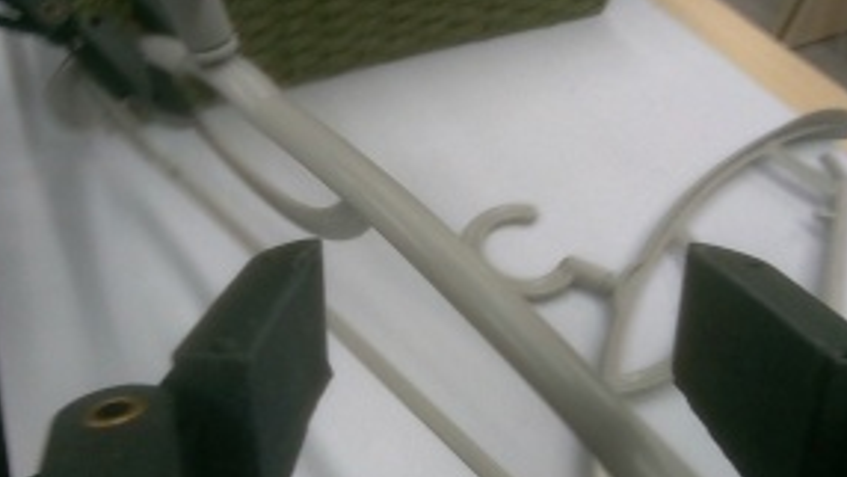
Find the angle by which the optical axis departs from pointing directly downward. 40 deg
